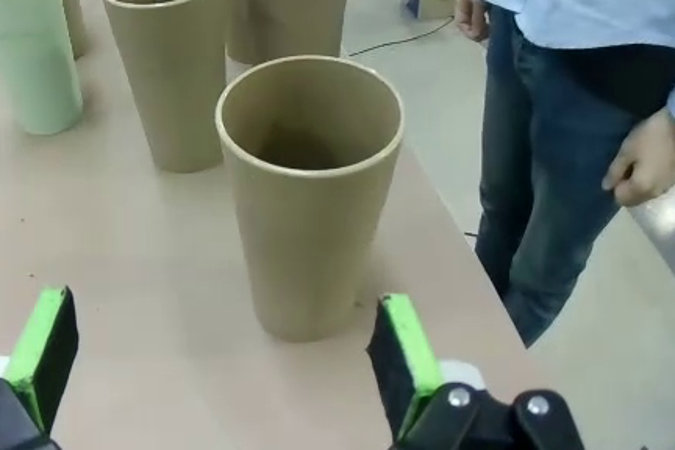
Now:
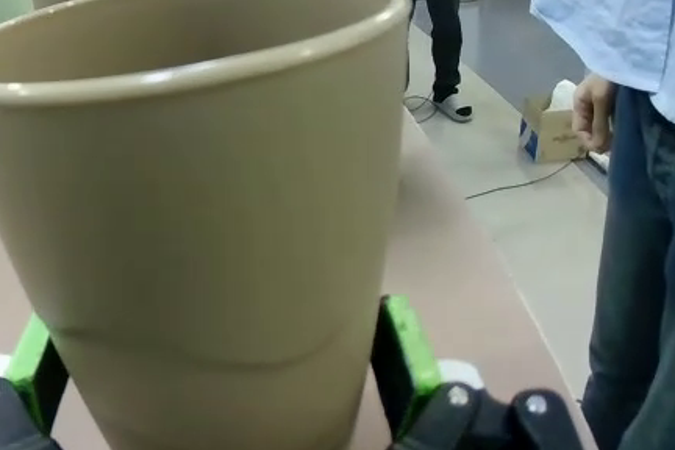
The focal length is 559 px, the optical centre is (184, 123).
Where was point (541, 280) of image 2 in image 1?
[429, 126]
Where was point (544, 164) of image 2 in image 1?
[426, 21]
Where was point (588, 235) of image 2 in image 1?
[469, 85]
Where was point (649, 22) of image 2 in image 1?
out of view
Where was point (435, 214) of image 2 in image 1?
hidden
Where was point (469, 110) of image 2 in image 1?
out of view
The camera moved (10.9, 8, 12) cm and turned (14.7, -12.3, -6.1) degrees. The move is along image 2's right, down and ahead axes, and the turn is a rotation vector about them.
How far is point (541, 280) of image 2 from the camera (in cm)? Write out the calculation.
In image 1: (429, 126)
Lens distortion: too large to triangulate
Depth ≈ 134.7 cm
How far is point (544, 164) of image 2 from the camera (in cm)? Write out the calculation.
In image 1: (426, 21)
Lens distortion: too large to triangulate
Depth ≈ 190.2 cm
